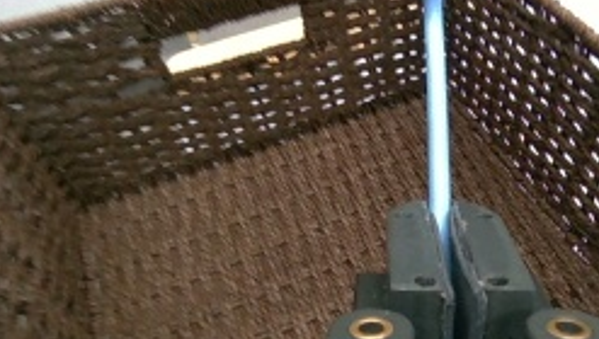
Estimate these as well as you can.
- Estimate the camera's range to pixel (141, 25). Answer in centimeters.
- Roughly 28.7 cm.
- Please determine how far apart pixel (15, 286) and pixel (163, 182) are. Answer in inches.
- Around 5.3 in.
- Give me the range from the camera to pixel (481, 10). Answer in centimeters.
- Approximately 28.8 cm.
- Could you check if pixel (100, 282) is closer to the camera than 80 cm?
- yes
